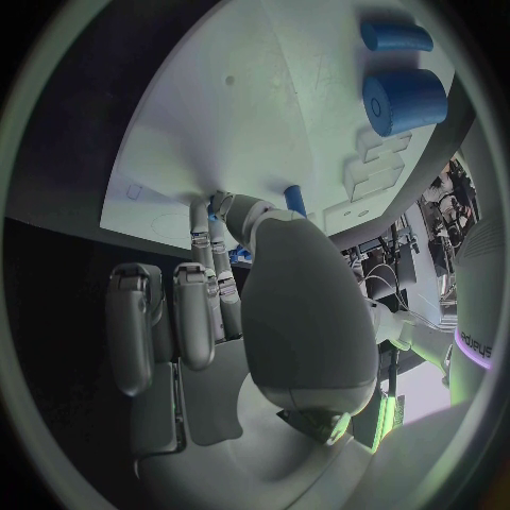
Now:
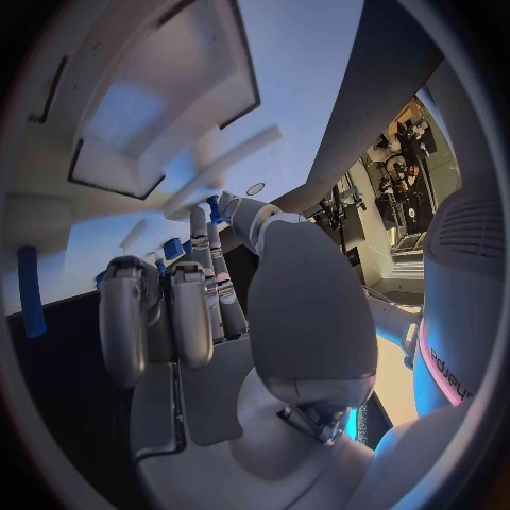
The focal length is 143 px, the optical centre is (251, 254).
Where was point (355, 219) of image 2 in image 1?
[408, 260]
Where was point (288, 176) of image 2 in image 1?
[376, 210]
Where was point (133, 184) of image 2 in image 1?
[355, 195]
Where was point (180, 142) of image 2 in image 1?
[371, 189]
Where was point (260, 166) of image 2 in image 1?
[372, 202]
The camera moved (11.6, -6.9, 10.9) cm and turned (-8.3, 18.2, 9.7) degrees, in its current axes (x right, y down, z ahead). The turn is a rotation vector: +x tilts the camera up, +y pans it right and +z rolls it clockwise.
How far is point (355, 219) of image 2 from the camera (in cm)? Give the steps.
Same point in image 1: (408, 260)
Lens distortion: too large to triangulate
Depth by eye: about 128.4 cm
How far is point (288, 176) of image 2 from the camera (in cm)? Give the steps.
Same point in image 1: (376, 210)
Lens distortion: too large to triangulate
Depth by eye: about 17.7 cm
